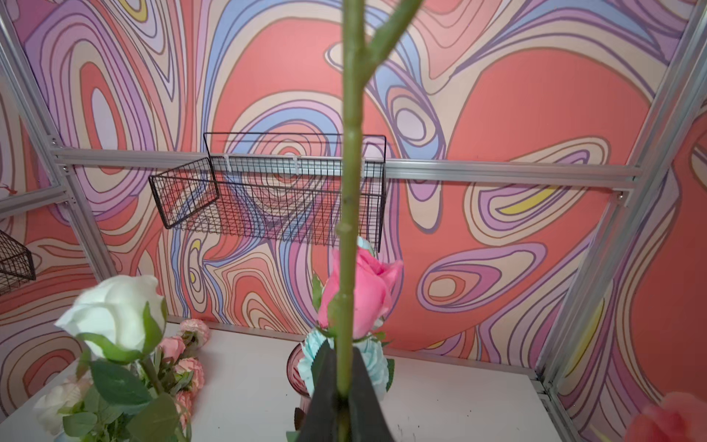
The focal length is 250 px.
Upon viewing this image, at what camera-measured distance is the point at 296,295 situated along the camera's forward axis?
67.0cm

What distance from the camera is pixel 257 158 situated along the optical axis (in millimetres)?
502

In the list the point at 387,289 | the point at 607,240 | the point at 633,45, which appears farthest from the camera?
the point at 607,240

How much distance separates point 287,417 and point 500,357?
1.735ft

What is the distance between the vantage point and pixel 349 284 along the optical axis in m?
0.061

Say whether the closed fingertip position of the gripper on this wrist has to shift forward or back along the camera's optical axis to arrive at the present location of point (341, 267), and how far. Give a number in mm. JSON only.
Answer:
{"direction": "back", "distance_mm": 34}

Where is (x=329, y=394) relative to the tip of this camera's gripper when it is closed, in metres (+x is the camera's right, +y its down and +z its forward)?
(-0.002, -0.004, -0.024)

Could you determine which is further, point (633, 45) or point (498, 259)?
point (498, 259)

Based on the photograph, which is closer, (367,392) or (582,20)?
(367,392)

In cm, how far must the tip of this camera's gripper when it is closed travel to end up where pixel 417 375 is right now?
59.9

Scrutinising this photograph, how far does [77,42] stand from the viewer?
20.46 inches

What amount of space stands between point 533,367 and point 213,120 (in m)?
0.935

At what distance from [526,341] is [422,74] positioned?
0.616 m

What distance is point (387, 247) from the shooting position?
573 mm

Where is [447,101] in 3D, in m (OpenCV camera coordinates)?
(0.196, -0.200, 0.444)

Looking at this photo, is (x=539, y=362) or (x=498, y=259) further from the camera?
(x=539, y=362)

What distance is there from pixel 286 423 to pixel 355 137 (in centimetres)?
60.6

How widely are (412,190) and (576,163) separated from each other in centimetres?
28.0

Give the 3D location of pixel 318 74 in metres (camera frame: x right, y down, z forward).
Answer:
(-0.039, -0.259, 0.470)

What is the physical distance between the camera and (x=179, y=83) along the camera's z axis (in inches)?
20.46

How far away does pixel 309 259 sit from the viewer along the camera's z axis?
2.049ft

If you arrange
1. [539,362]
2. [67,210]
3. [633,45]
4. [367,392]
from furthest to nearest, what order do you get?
1. [67,210]
2. [539,362]
3. [633,45]
4. [367,392]

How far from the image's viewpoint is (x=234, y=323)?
74.5 cm

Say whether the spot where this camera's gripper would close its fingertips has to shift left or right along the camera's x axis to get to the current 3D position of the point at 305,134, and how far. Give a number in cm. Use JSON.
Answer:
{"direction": "left", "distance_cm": 6.9}

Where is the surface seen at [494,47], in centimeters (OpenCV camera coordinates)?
(25.5, -26.4, 40.3)

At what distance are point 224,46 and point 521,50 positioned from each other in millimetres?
527

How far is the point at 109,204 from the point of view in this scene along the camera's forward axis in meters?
0.664
